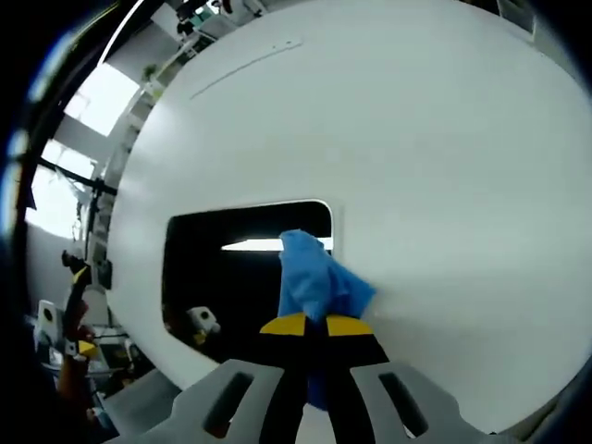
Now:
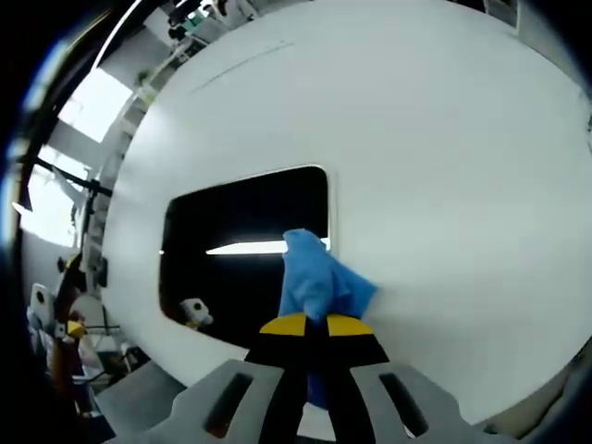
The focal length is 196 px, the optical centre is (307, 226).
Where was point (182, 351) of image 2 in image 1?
[187, 355]
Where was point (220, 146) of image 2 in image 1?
[225, 154]
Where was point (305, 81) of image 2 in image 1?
[315, 86]
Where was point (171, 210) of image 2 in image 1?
[176, 218]
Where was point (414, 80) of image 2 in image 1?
[432, 91]
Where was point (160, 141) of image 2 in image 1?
[165, 141]
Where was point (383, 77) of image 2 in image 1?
[399, 85]
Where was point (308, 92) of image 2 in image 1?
[318, 99]
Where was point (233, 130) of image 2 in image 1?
[238, 138]
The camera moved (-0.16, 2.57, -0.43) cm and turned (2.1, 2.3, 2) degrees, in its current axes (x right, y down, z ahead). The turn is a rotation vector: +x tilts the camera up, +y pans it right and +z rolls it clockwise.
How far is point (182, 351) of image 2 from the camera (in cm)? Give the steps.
In image 1: (187, 355)
Lens distortion: too large to triangulate
Estimated depth ≈ 16.9 cm
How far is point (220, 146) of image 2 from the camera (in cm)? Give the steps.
In image 1: (225, 154)
Lens distortion: too large to triangulate
Estimated depth ≈ 21.7 cm
